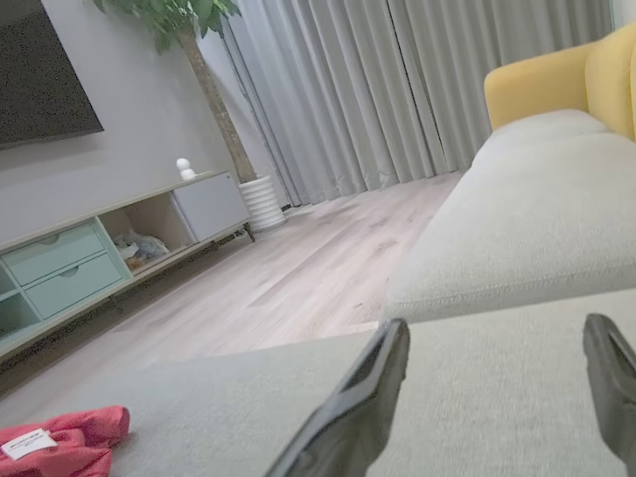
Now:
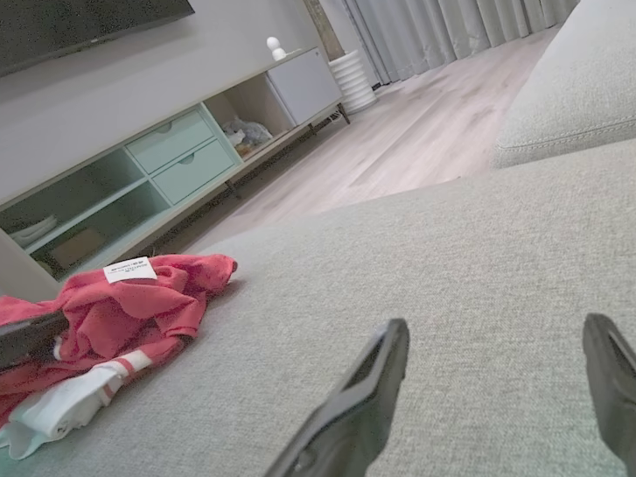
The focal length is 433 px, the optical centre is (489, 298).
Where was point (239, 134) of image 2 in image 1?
[132, 247]
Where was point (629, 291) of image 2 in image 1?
[441, 446]
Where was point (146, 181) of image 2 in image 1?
[17, 293]
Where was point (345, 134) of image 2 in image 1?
[249, 252]
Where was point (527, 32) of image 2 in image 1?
[432, 174]
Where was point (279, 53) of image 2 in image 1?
[188, 174]
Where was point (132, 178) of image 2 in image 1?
[1, 289]
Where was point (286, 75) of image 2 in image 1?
[193, 195]
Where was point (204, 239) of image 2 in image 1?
[75, 356]
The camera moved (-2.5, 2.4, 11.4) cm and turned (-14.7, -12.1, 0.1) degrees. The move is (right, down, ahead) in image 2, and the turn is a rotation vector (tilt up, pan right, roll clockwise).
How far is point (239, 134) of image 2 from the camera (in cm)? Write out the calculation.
Same point in image 1: (132, 247)
Lens distortion: too large to triangulate
Depth ≈ 229.4 cm
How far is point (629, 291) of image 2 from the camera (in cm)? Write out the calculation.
Same point in image 1: (441, 446)
Lens distortion: small
Corrected for the turn = (441, 446) rotated by (14.7, 12.1, -0.1) degrees = (534, 329)
Parallax in x = 534 − 629 = -95 px
Pixels from centre = 534 − 489 = 45 px
Depth = (focal length × move right − pixels from centre × move ahead) / parallax = (433 × (-2.5) − 45 × 11.4) / (-95) = (-1082.5 − 513) / (-95) = -1595.5 / (-95) = 16.8 cm
